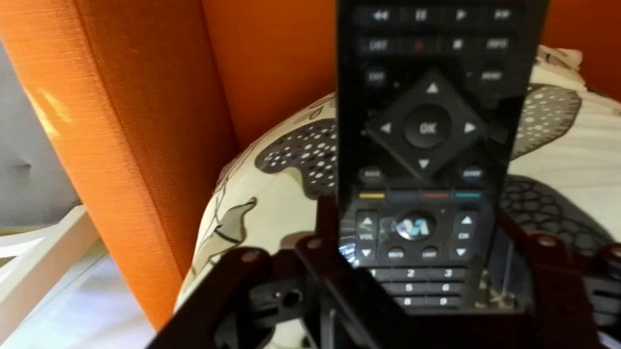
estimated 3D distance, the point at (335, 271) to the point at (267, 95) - 46.4 cm
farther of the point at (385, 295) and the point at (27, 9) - The point at (27, 9)
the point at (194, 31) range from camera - 50.4 cm
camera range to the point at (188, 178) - 47.9 cm
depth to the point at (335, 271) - 10.5 cm
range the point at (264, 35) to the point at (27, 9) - 24.1 cm
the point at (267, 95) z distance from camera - 54.5 cm
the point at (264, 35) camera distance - 50.7 cm
